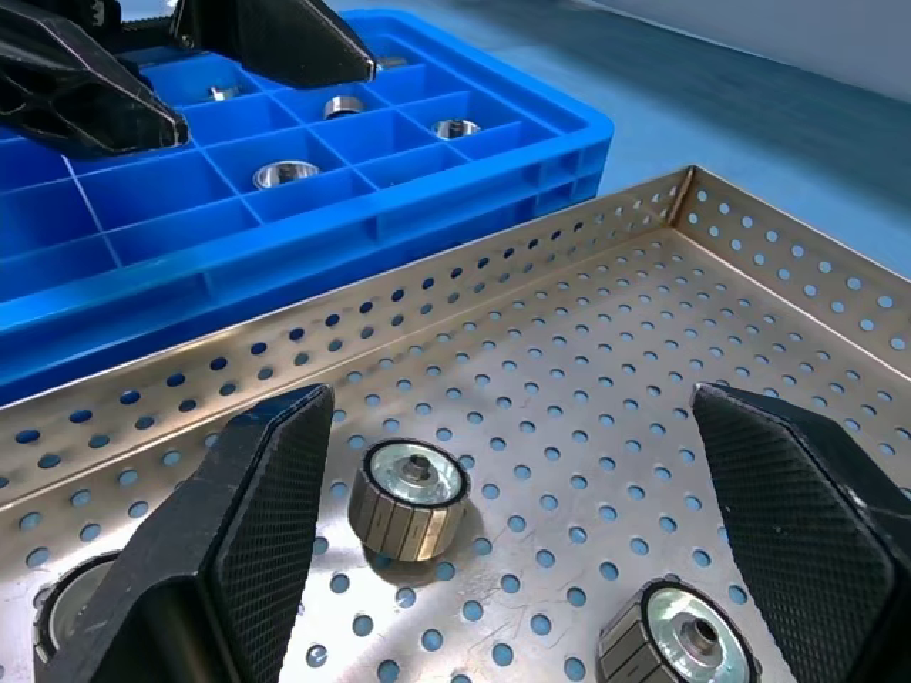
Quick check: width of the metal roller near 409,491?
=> about 3.3 centimetres
